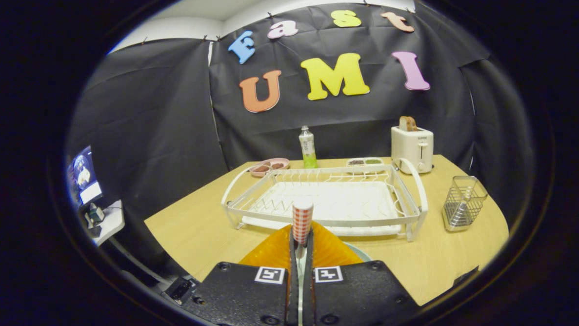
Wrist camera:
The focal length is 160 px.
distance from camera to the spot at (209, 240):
28.9 centimetres.
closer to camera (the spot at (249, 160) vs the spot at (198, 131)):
The spot at (198, 131).
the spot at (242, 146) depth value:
108.1 centimetres.
